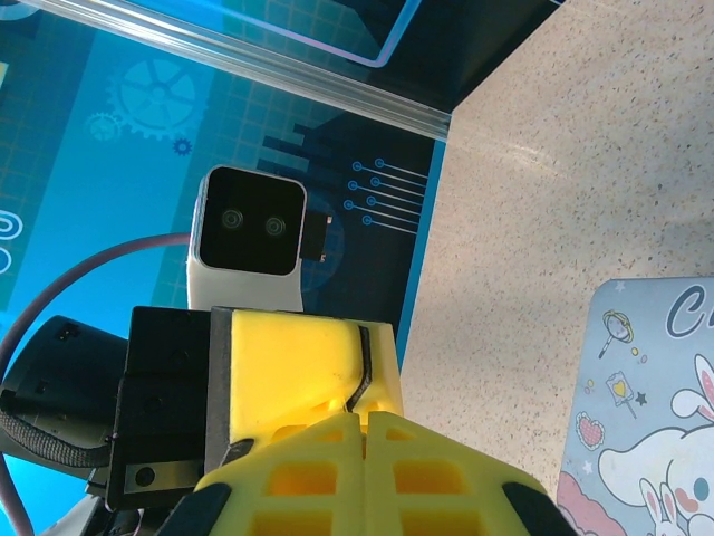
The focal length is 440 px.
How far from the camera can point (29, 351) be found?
195 millimetres

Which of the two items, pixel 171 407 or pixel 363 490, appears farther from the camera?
pixel 171 407

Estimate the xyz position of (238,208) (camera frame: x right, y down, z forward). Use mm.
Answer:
(-49, -26, 179)

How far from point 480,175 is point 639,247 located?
30.5 centimetres

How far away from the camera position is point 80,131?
26.85 inches

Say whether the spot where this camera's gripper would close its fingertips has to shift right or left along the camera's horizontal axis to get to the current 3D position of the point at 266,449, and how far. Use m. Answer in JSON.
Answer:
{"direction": "left", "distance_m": 0.017}

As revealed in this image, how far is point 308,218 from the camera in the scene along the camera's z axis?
0.193m

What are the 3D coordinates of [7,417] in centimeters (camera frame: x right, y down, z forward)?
(-15.5, 6.4, 19.1)

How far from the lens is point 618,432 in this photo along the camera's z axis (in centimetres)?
20.2

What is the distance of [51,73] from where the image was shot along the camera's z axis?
0.679 metres

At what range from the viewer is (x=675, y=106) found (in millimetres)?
308

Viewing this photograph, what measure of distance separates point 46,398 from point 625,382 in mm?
266

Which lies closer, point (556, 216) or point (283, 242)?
point (283, 242)

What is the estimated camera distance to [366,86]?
773mm

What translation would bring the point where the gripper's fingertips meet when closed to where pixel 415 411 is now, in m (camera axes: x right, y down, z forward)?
(0.078, 0.158, 0.512)

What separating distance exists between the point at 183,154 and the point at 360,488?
0.752m

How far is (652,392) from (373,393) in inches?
6.12

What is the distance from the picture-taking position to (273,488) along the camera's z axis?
6.8cm

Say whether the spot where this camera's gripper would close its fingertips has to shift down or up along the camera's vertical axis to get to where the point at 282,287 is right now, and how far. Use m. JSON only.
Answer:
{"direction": "up", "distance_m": 0.028}

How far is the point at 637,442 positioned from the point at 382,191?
0.655 metres

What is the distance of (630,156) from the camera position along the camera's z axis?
33.7 centimetres

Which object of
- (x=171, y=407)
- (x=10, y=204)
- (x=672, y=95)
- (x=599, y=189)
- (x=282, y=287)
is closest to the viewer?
(x=171, y=407)

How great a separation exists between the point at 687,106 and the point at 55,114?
31.78 inches

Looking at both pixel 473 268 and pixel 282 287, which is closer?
pixel 282 287

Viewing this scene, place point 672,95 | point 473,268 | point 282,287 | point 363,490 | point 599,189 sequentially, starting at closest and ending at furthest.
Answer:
point 363,490, point 282,287, point 672,95, point 599,189, point 473,268

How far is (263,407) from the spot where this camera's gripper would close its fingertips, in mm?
25

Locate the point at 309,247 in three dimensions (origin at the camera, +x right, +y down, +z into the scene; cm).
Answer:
(-2.2, -1.1, 19.4)
